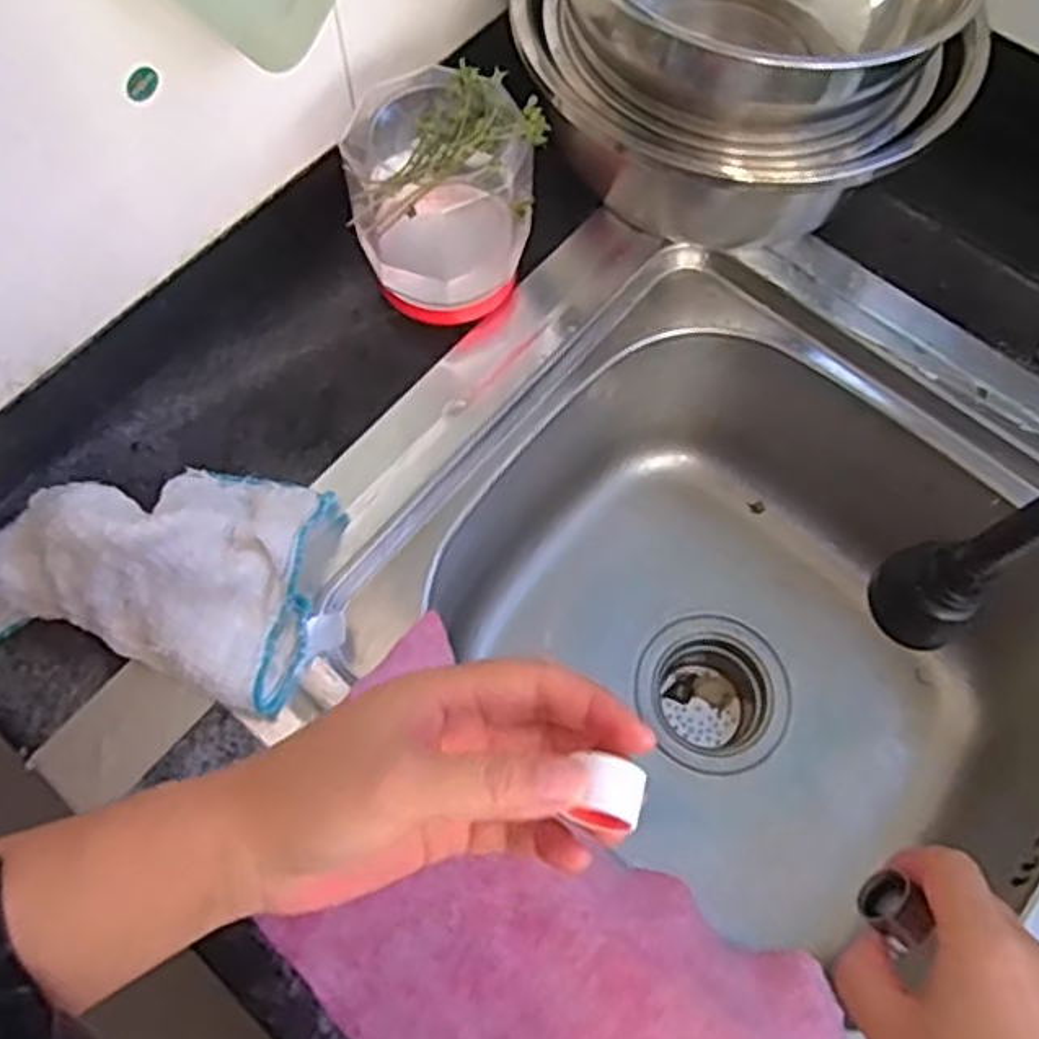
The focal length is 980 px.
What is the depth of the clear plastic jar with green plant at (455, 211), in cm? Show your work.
Edge pixels: (442, 66), (443, 327)
True size ≈ 15.0 cm
Size in the image = √((443 - 442)² + (327 - 66)²) = 261 px
Distance from the camera = focal length × true size / size in the image = 980 × 15.0 / 261 = 56.3 cm
